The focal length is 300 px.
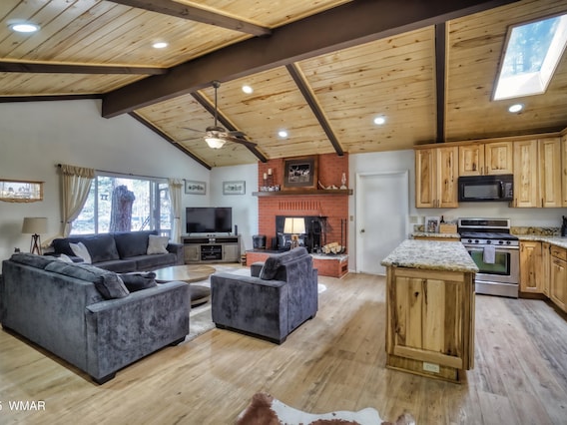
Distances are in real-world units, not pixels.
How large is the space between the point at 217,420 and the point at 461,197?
4.85 meters

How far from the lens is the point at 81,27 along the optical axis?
9.35 ft

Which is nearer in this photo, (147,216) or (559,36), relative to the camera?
(559,36)

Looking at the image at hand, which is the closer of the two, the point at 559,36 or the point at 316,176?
the point at 559,36

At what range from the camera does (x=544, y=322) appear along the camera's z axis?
11.6 feet

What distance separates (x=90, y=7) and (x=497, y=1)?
11.5 feet

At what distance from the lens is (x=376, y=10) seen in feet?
9.78

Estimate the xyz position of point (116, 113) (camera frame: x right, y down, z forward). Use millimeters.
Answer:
(-3109, -1847, 5526)

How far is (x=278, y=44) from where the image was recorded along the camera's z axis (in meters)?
3.57

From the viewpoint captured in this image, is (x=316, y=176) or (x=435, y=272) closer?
(x=435, y=272)

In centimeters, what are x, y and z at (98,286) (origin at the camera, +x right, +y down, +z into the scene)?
(-155, 62, 249)

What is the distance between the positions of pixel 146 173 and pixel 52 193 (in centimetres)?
188

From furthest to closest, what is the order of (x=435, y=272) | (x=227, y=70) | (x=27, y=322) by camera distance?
(x=227, y=70) → (x=27, y=322) → (x=435, y=272)

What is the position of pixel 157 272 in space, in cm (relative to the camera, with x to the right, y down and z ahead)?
(-192, 92, 452)

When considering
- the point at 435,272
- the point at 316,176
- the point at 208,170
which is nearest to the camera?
the point at 435,272

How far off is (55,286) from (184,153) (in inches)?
214

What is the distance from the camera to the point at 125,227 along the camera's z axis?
6375mm

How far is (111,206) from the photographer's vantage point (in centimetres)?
615

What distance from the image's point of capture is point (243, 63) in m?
3.85

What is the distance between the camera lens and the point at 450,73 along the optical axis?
385cm

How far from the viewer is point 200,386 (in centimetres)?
234

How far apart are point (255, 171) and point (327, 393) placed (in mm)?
6090

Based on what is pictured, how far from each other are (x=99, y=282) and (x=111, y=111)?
170 inches
